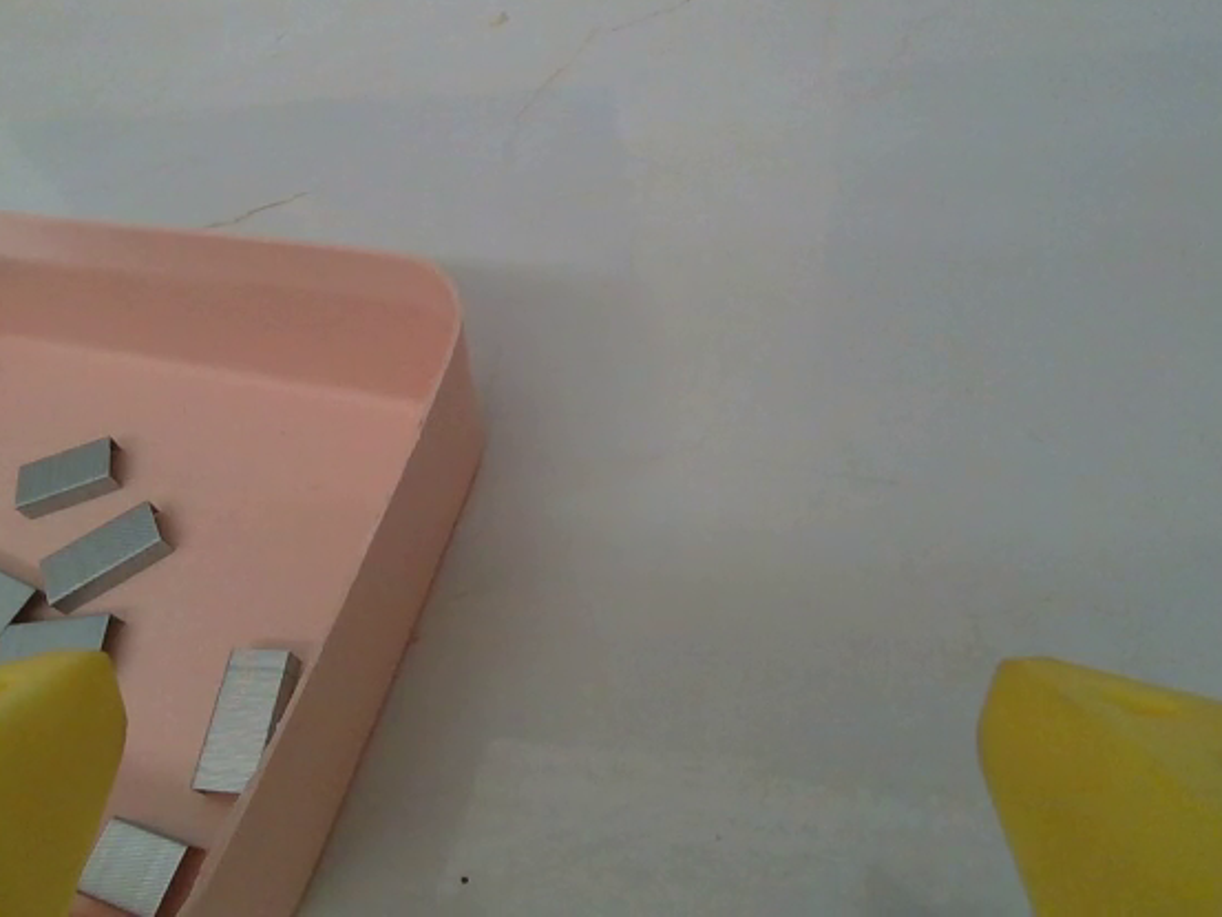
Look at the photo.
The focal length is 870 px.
(1) How much is the distance from the pink tray at column 414, row 588 to the staples at column 107, row 555?
A) 3.5 centimeters
B) 7.3 centimeters
Solution: B)
(2) Need to know how long the staples at column 107, row 555 is before moving on.
A) 2.7 centimeters
B) 4.1 centimeters
Solution: A)
